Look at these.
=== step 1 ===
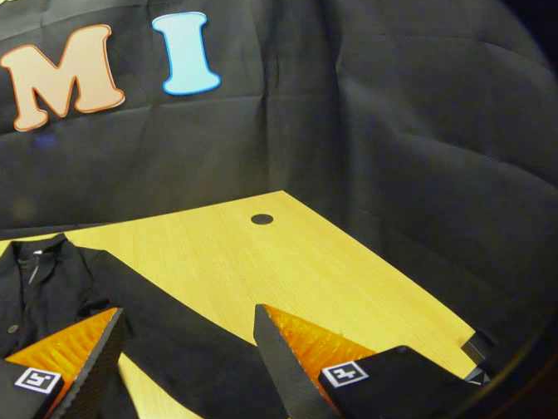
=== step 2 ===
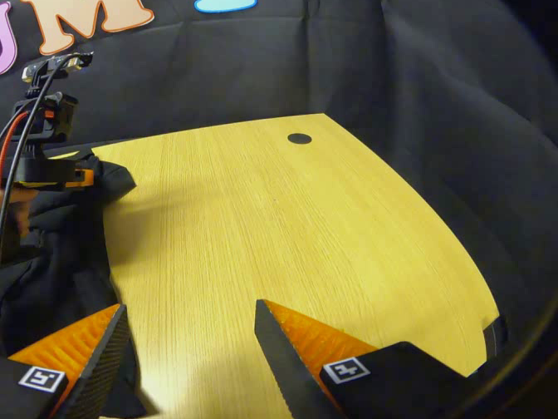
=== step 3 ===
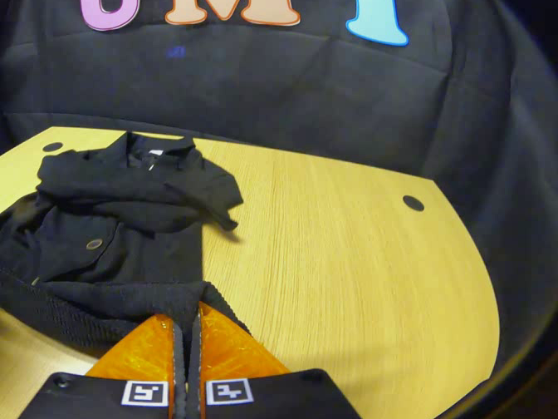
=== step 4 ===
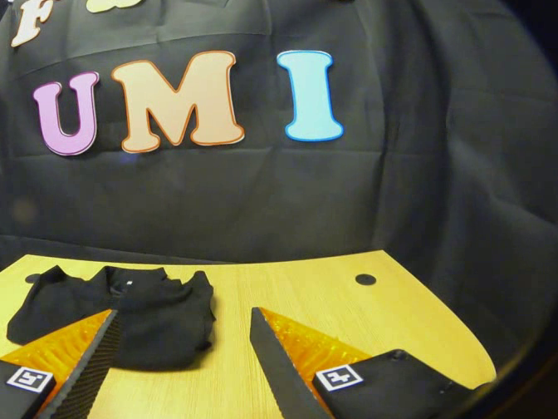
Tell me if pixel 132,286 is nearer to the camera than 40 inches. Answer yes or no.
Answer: yes
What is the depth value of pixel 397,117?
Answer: 29.1 inches
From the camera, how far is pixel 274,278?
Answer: 23.2 inches
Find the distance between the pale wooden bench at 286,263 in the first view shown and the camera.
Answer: 18.2 inches
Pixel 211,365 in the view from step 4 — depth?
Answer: 12.6 inches
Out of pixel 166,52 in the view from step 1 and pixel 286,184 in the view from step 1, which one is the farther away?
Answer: pixel 286,184 in the view from step 1
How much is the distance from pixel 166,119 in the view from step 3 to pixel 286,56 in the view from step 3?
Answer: 15.9 inches
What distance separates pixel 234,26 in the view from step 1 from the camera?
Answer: 24.9 inches
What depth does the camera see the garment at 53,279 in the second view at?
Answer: 9.5 inches
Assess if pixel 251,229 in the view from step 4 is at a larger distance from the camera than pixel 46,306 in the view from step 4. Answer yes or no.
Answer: yes
